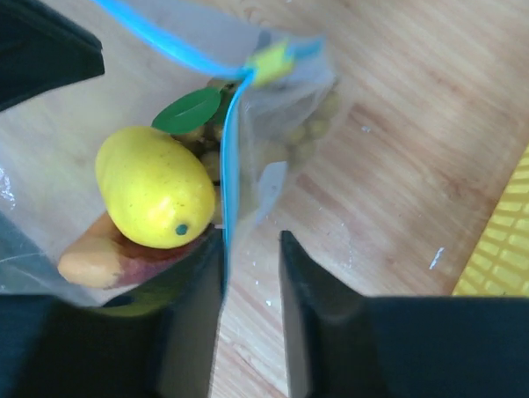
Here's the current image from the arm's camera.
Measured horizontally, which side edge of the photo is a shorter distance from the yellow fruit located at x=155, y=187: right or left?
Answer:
left
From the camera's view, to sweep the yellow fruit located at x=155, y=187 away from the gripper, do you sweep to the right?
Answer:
no
